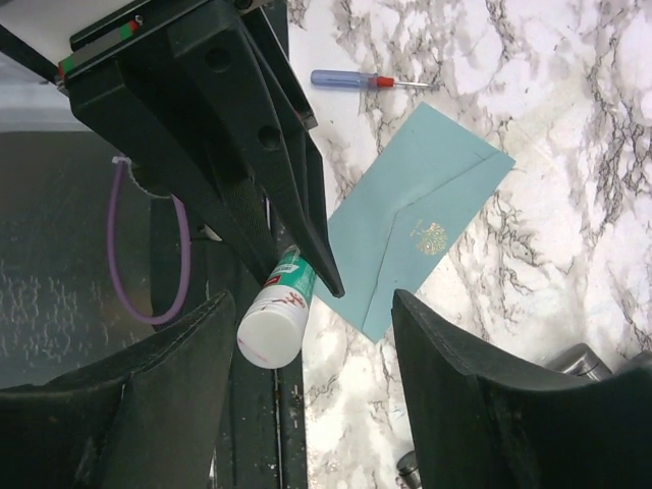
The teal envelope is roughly 4.3 inches across.
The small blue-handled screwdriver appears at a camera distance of 16.3 inches.
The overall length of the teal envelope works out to 8.6 inches.
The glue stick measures 0.8 inches across.
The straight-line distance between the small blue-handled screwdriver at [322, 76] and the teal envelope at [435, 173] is 6.1 inches.
